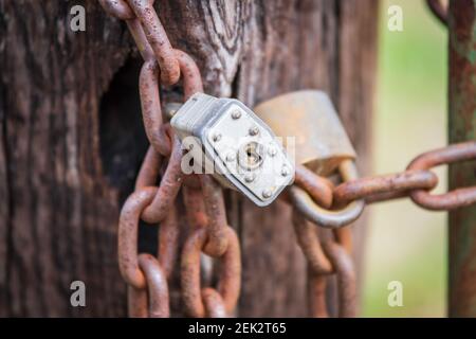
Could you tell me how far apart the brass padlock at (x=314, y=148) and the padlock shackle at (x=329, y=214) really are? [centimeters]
approximately 3.5 centimetres

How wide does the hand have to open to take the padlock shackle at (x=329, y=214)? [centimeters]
approximately 2.9 centimetres

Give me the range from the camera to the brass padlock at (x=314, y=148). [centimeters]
approximately 51.9 centimetres

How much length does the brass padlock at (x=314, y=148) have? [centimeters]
approximately 6.8 centimetres

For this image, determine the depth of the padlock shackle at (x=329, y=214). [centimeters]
approximately 50.4 centimetres

